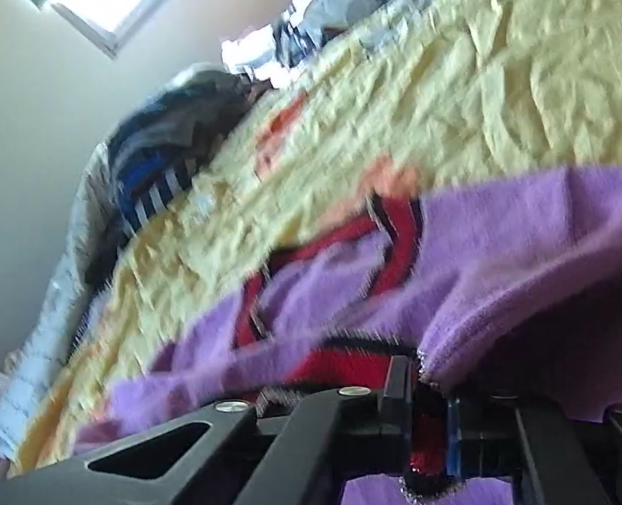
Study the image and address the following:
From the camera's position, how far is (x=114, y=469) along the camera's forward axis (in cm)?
7.5

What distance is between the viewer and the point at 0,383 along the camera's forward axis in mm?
1548

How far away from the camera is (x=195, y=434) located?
8.6 centimetres

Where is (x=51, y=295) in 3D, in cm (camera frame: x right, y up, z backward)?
(-76.8, -12.7, -152.6)

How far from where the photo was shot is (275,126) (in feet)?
2.20

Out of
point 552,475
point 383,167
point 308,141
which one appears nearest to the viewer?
point 552,475

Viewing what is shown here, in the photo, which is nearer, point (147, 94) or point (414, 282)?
point (414, 282)

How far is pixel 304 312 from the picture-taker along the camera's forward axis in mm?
337

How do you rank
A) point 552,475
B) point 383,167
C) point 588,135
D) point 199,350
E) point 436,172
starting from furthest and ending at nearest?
1. point 199,350
2. point 383,167
3. point 436,172
4. point 588,135
5. point 552,475

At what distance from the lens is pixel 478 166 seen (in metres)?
0.29

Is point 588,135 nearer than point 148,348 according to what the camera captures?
Yes

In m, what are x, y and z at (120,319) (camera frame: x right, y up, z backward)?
(-0.255, -0.089, -0.719)

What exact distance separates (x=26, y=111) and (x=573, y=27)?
224.3cm

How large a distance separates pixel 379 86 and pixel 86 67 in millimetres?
1981

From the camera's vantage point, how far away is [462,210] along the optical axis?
0.27m

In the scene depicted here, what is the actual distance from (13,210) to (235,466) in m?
2.37

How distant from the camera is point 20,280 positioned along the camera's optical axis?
2.16m

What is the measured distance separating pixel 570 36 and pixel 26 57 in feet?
7.42

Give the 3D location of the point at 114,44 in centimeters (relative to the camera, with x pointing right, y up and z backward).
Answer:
(-83.9, 83.0, -211.3)

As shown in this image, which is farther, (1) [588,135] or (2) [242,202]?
(2) [242,202]

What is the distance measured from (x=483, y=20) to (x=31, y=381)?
1156 mm

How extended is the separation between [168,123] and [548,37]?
661 millimetres

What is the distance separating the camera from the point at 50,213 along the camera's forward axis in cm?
215.8
